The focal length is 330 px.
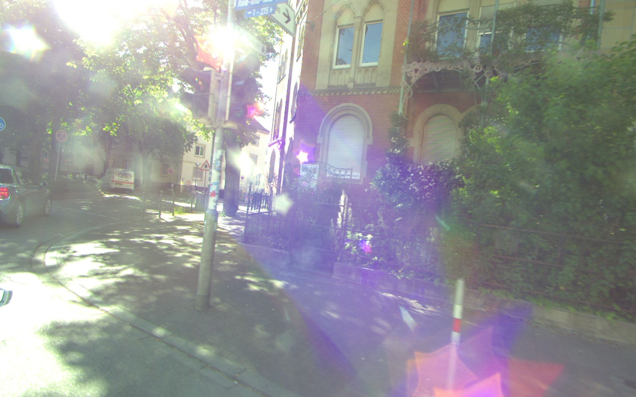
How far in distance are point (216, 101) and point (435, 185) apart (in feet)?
19.4

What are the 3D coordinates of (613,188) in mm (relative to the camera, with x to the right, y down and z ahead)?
(3848, -241, 4276)

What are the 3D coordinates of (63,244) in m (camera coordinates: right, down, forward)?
(-5.47, 0.76, 6.99)

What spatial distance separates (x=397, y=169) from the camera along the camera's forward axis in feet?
28.8

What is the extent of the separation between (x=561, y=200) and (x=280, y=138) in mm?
20947

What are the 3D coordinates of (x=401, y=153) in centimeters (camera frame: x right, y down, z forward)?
(226, -143, 895)

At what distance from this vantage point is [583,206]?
14.2ft

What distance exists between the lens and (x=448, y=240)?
17.5 ft

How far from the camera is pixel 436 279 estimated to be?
5.22 metres

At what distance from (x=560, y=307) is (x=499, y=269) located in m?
1.27

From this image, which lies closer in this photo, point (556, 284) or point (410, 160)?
point (556, 284)

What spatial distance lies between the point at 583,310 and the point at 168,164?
4627 centimetres

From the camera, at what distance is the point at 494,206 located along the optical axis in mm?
5024

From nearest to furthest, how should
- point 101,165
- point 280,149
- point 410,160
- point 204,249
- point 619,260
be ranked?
point 619,260 → point 204,249 → point 410,160 → point 280,149 → point 101,165

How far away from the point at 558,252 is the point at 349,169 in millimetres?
8016

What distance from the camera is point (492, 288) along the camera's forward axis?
4.89 m

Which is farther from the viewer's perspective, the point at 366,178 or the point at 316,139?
the point at 316,139

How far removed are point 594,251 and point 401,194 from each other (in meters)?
4.73

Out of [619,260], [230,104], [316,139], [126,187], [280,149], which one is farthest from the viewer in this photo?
[126,187]

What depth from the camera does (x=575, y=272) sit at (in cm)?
440

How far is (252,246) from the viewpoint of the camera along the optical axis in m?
6.64

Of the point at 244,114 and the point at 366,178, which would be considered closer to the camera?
the point at 244,114

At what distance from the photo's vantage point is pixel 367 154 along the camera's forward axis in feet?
37.9
